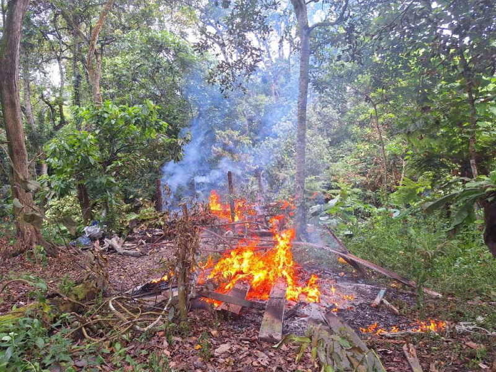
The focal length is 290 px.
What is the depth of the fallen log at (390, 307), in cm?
432.4
